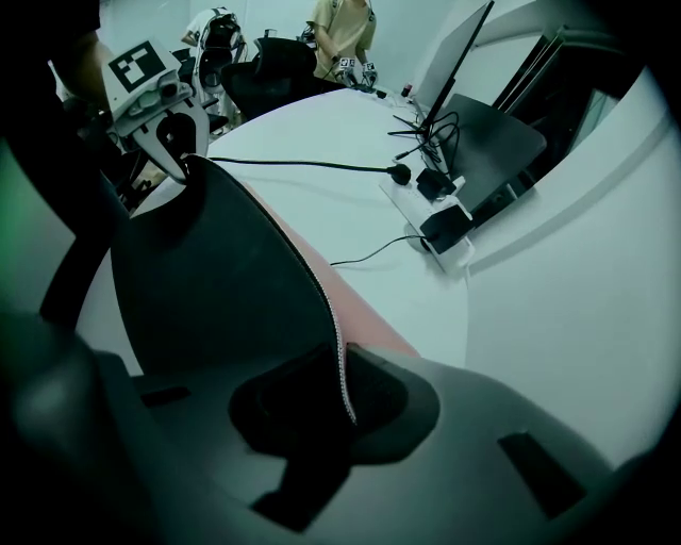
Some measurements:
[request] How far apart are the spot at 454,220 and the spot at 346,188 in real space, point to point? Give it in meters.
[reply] 0.185 m
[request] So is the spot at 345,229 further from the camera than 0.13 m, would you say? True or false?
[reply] True
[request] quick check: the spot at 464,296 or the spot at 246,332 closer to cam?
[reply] The spot at 246,332
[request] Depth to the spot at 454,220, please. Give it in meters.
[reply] 0.200 m
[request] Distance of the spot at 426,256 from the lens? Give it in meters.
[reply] 0.253 m
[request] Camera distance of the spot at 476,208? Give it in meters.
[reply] 0.266 m
